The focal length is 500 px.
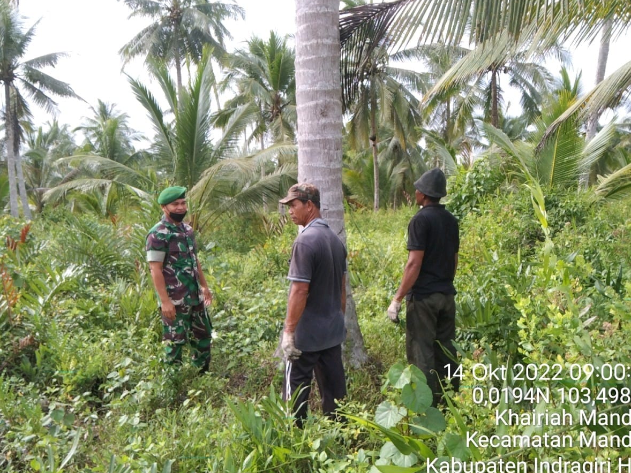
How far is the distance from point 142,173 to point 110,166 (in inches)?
39.5

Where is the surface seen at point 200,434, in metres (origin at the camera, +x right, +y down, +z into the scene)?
(-0.64, 1.10, 2.78)

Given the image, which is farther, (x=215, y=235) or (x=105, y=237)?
(x=215, y=235)

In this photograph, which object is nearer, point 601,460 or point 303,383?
point 601,460

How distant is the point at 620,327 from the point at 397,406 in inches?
70.5

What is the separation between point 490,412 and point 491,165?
8275mm

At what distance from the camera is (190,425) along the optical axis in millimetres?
2968

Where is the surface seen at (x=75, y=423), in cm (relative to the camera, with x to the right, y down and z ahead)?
(-160, 125, 334)

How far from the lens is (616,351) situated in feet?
6.60

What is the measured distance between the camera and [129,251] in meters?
6.49

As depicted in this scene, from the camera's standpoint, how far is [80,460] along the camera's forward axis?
2.87m

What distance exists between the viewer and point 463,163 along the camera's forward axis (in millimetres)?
10373

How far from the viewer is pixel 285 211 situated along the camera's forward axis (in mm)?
12487

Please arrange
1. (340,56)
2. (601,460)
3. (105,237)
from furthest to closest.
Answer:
(105,237)
(340,56)
(601,460)

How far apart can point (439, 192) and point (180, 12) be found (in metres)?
25.7

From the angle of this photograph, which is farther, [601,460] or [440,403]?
[440,403]

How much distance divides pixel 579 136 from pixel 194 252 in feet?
23.0

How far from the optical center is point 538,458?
1.96m

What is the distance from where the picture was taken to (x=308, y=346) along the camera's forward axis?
9.53ft

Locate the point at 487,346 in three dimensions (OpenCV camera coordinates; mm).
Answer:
(950, 608, 2776)

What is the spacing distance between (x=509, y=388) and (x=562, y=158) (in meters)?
7.13

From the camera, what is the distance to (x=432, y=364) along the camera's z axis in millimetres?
3357

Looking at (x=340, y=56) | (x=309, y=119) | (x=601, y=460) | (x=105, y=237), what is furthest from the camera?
(x=105, y=237)
